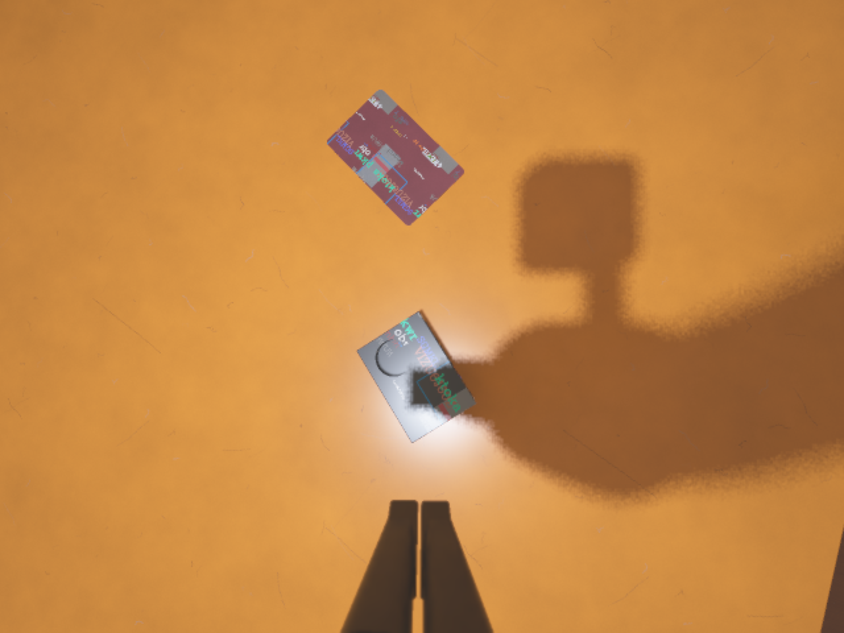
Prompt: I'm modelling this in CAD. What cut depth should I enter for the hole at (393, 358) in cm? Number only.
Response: 0.8

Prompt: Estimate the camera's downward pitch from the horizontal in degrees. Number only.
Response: 82

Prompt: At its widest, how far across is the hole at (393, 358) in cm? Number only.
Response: 2.4

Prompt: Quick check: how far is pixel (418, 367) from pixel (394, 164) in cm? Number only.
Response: 14.0

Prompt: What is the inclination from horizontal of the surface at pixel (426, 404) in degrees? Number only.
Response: 0

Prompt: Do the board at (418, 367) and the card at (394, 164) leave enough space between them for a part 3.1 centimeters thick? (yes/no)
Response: Yes.

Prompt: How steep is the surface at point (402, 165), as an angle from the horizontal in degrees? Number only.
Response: 0

